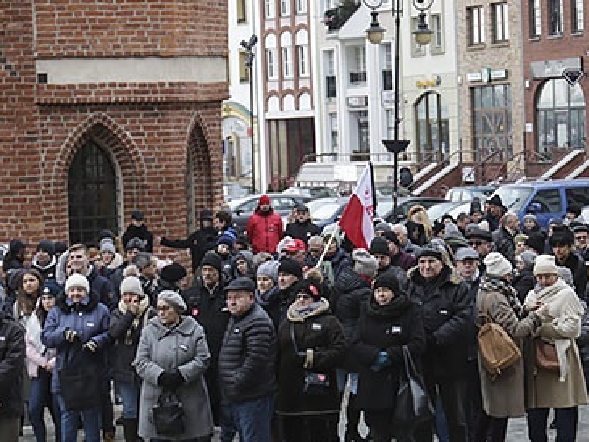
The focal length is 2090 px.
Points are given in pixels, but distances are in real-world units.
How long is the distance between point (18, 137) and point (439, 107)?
168 ft

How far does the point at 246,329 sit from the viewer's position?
14.8 m

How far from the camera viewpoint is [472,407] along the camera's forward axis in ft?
53.7

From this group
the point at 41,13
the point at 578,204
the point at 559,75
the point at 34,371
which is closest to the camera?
the point at 34,371

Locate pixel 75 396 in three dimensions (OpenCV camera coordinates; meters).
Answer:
(-1.79, 1.44, 17.32)

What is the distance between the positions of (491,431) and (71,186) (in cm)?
1306

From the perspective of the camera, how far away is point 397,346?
14844 mm

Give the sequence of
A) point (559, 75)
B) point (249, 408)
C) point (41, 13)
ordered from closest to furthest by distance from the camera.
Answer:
point (249, 408)
point (41, 13)
point (559, 75)

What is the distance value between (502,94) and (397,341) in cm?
5971

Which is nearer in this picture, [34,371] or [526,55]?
[34,371]

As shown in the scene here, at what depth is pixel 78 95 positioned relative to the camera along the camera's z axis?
27473 mm

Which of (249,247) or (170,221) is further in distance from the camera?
(170,221)

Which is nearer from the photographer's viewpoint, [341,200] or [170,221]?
[170,221]

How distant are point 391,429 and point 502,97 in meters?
59.6

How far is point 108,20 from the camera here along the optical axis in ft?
89.7

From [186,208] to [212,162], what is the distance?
864 millimetres

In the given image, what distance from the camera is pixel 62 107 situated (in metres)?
27.5

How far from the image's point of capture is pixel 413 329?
48.9ft

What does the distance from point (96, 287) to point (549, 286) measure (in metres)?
4.36

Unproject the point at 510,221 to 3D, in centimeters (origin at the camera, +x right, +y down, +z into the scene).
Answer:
(250, 1, 2412)

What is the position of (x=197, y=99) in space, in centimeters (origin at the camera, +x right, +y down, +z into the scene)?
(-129, -163, 2823)

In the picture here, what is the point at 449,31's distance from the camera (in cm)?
7704

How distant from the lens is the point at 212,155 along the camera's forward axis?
29.1 m
